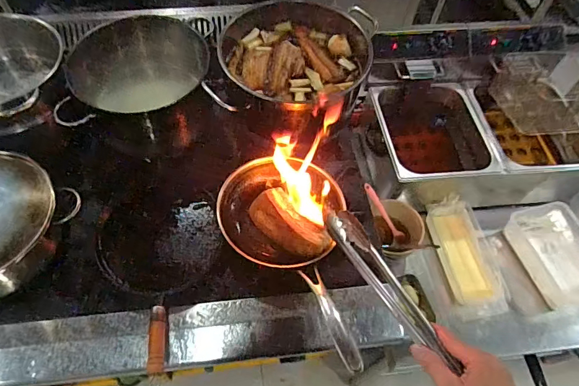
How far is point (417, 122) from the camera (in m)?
1.007
